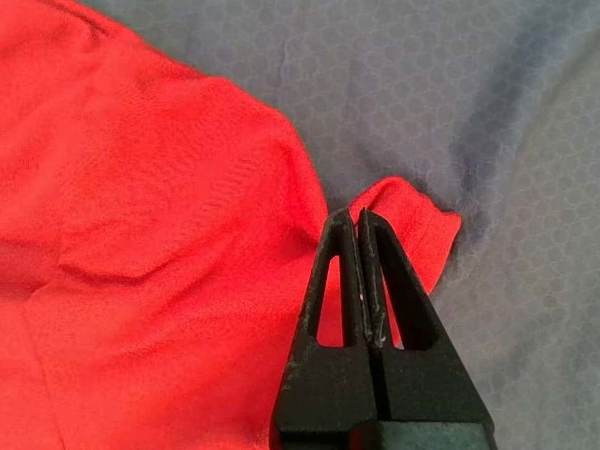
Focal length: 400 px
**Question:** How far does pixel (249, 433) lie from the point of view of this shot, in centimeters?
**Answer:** 15 centimeters

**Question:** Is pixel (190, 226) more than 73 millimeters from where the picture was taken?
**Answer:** yep

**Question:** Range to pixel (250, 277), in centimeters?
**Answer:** 15 centimeters

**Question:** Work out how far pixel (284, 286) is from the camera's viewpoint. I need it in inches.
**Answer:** 6 inches

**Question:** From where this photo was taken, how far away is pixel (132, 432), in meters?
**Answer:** 0.15 meters

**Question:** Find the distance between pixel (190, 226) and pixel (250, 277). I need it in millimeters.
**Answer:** 28 millimeters

